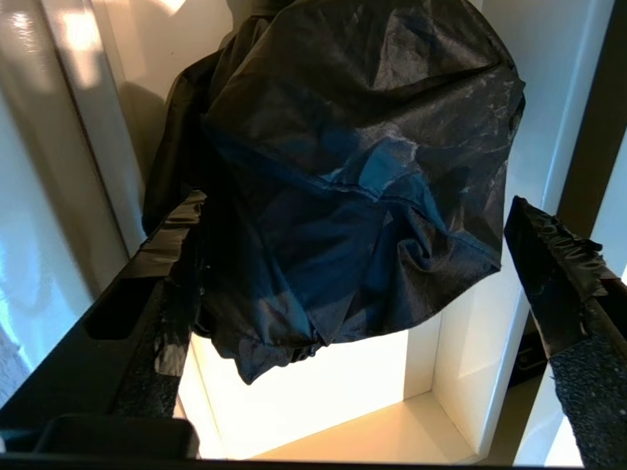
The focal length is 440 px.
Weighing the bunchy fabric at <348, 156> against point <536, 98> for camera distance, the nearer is the bunchy fabric at <348, 156>.
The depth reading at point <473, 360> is 30.8 cm.
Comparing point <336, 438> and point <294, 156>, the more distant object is point <336, 438>.
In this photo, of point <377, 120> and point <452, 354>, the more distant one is point <452, 354>.
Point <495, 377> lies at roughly 29.0 cm from the camera.
